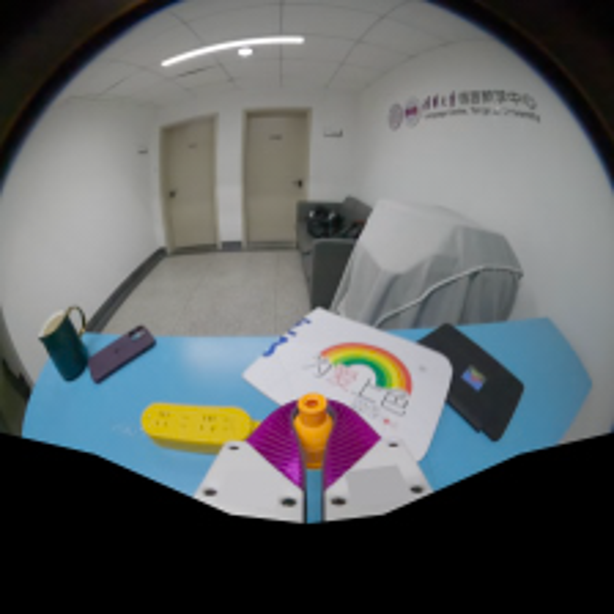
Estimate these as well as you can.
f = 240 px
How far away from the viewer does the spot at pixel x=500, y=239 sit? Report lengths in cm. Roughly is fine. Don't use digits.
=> sixty-four centimetres
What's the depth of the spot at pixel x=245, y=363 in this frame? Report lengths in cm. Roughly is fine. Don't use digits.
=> thirty-eight centimetres
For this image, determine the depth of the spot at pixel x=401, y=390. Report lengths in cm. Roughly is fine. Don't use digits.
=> thirty-one centimetres
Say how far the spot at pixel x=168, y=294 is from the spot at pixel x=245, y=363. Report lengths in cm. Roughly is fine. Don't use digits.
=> two hundred thirty-two centimetres
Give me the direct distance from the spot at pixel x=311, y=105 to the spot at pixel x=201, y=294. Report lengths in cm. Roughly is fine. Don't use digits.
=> two hundred eighty-nine centimetres
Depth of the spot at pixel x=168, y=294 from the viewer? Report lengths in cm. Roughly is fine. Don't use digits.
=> two hundred twenty-four centimetres
